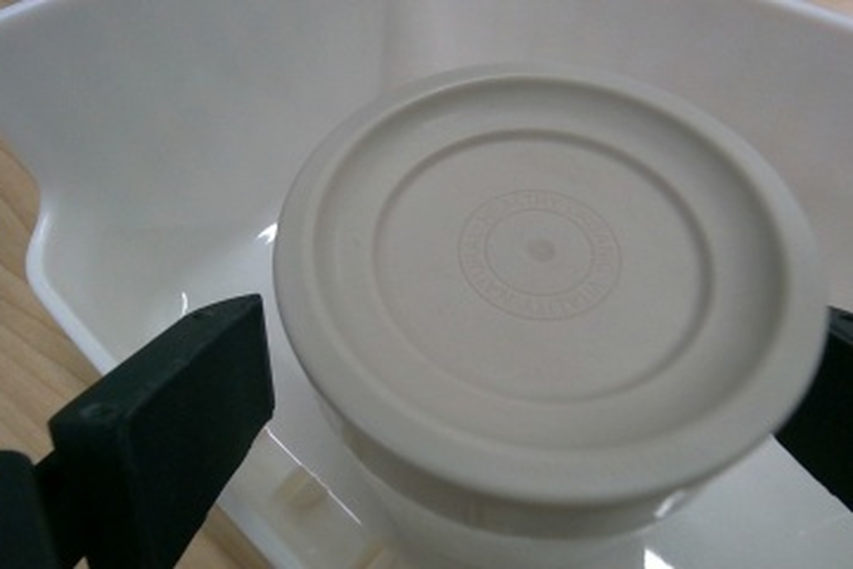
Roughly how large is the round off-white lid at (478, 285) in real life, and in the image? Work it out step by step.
Physical span ≈ 7.5 cm
Edges: (276, 285), (821, 285)
Span in pixels = 821 − 276 = 545 px
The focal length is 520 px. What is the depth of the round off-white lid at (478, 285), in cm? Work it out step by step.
Depth = focal length × physical span / span in pixels = 520 × 7.5 / 545 = 7.2 cm
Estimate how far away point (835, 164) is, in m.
0.120
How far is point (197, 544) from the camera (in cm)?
13.3
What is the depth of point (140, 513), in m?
0.058
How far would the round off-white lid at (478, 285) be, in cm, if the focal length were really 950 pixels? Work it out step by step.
Depth = focal length × physical span / span in pixels = 950 × 7.5 / 545 = 13.1 cm
